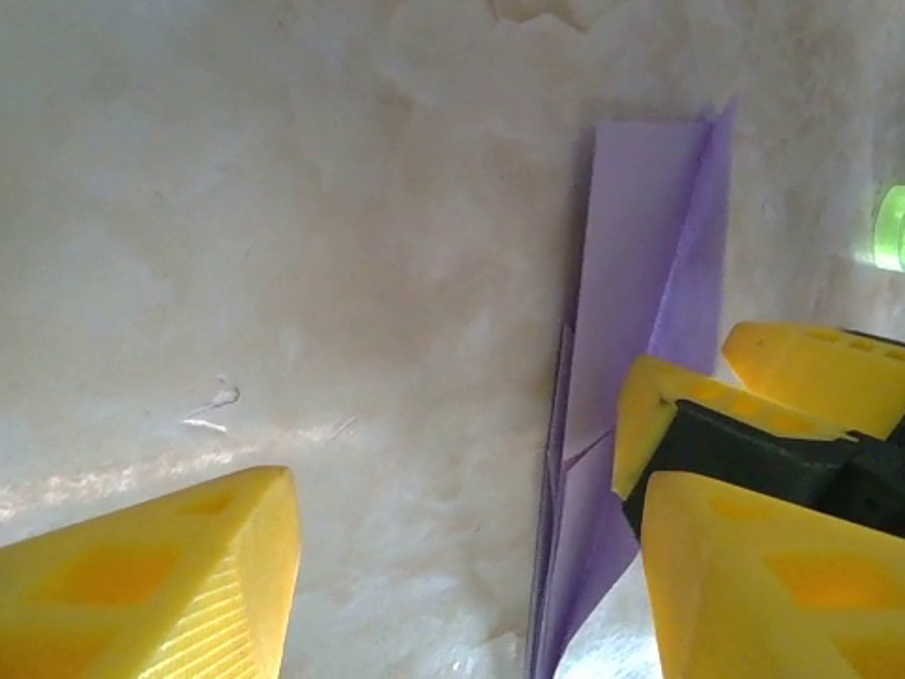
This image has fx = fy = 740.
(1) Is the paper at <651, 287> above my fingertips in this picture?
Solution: Yes
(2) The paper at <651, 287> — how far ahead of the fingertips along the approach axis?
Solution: About 14.8 cm
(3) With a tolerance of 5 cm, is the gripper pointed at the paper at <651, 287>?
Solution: No
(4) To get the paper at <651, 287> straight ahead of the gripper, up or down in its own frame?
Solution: Down
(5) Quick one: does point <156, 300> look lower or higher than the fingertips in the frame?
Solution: Higher
